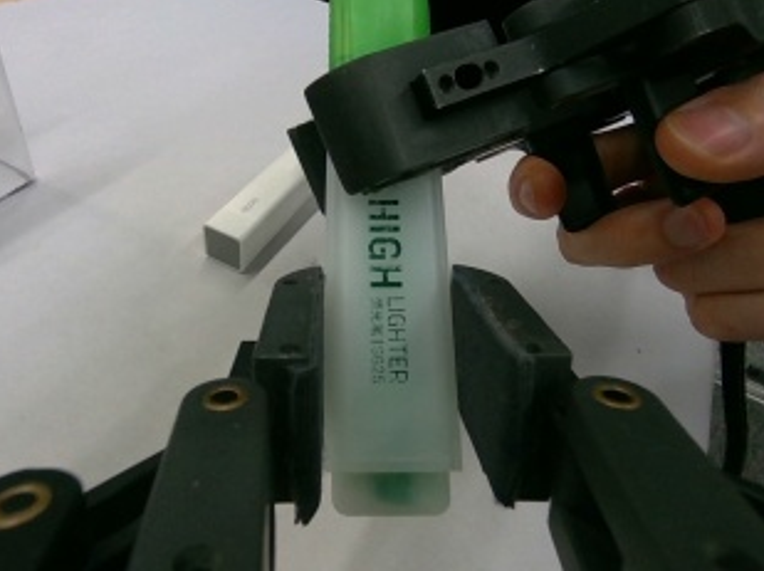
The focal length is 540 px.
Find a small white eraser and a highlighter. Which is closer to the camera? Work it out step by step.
Small white eraser: at (263, 208), depth ≈ 22.8 cm
Highlighter: at (391, 334), depth ≈ 8.7 cm
Depths: 8.7 < 22.8
Closer to the camera: highlighter
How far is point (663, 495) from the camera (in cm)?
5.2
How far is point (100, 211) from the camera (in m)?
0.245
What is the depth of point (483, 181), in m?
0.307
